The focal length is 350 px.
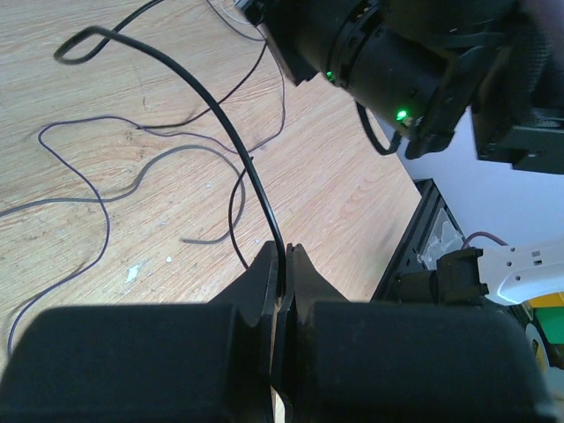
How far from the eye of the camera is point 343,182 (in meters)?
0.54

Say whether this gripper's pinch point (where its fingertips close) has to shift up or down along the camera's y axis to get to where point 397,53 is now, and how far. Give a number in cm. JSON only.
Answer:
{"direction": "up", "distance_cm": 9.9}

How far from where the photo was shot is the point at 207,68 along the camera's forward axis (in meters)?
0.42

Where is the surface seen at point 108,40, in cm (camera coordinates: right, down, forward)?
(-17.3, -17.0, 33.9)

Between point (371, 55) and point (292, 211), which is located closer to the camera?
point (371, 55)

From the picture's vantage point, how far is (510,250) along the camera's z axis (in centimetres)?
41.1

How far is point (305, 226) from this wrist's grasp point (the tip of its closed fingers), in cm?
31.0

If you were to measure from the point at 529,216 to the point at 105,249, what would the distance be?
2.507ft

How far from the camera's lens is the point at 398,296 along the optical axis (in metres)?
0.53

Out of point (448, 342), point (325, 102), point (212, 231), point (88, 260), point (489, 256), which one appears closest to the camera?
point (448, 342)

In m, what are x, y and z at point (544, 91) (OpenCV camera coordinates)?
(0.123, -0.057, 0.160)

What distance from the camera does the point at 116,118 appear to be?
1.073 feet

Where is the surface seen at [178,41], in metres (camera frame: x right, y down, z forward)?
(-0.122, -0.199, 0.400)

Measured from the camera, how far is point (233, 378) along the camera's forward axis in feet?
0.13

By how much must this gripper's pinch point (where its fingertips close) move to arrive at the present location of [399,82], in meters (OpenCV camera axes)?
(0.067, -0.085, 0.027)

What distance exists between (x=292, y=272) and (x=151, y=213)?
255mm

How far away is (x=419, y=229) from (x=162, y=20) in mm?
536

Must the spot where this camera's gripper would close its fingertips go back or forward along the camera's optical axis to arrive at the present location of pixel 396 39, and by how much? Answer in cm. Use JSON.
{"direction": "forward", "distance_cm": 2.7}

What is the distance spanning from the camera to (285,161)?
46.6cm

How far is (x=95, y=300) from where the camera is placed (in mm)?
275

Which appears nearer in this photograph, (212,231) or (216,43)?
(212,231)

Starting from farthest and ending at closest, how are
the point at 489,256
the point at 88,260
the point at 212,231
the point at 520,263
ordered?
the point at 489,256, the point at 520,263, the point at 212,231, the point at 88,260

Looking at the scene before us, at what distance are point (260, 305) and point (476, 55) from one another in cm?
15.4

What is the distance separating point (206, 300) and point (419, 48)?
10.89 inches

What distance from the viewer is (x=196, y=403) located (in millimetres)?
29

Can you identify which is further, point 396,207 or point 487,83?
point 396,207

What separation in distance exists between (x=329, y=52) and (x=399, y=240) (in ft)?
1.52
